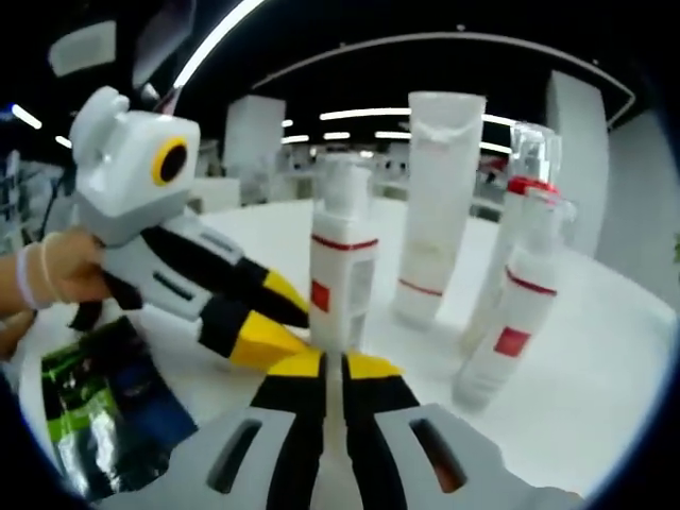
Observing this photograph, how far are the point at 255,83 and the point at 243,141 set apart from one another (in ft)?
4.062

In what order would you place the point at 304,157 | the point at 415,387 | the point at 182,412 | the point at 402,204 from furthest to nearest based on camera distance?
the point at 304,157 > the point at 402,204 > the point at 415,387 > the point at 182,412

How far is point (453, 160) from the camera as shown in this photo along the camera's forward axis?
13.0 centimetres

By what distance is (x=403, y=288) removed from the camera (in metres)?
0.173

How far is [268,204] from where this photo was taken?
2.205 feet

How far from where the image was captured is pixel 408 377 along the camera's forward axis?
0.130m

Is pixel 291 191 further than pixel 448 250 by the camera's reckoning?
Yes

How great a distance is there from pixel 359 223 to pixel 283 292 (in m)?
0.077

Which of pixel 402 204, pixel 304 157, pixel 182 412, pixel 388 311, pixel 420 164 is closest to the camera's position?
pixel 182 412

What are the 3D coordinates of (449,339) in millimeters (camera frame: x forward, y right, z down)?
(165, 96, 73)

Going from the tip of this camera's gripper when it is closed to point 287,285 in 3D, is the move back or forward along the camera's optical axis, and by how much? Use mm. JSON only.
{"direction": "forward", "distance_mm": 24}

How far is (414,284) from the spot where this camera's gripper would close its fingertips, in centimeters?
6.9

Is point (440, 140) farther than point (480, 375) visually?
Yes

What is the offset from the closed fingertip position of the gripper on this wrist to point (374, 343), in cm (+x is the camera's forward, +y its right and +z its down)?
(3.5, 1.8, 1.4)

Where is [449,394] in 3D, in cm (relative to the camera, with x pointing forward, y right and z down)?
(11.3, 7.4, 9.2)

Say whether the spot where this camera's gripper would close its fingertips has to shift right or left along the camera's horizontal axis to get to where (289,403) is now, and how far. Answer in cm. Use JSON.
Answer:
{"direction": "left", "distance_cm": 2.8}

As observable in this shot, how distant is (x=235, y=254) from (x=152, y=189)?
0.072m

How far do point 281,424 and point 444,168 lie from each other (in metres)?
0.166

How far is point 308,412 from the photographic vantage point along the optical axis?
6.3cm

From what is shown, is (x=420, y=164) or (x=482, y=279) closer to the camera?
(x=420, y=164)

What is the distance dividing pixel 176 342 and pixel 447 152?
245 millimetres

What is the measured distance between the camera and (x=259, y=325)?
10.7 centimetres

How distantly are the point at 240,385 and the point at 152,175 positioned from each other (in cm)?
13.0

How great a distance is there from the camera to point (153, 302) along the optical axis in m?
0.079

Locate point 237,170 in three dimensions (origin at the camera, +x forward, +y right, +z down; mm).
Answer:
(3789, -1891, -1584)

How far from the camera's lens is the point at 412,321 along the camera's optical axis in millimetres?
178

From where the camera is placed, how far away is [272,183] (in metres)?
3.431
